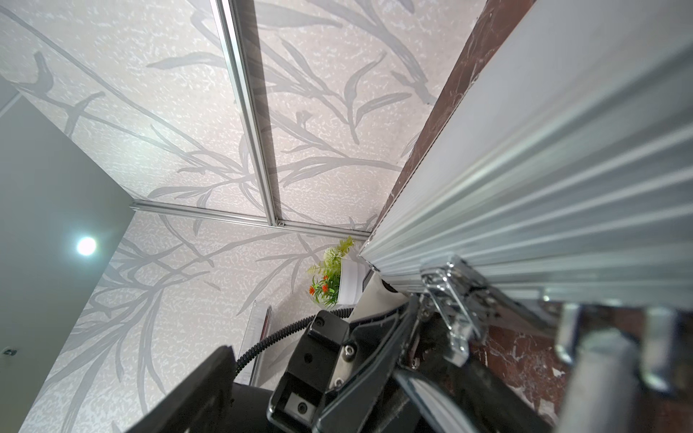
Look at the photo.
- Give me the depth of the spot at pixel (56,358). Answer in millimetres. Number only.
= 738
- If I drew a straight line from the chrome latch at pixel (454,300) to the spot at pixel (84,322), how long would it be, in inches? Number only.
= 45.2
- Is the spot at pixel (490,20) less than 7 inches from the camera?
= no
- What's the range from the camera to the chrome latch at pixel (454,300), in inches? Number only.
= 3.6
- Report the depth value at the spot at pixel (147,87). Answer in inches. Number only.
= 21.6
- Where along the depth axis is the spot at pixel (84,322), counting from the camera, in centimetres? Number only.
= 78.7
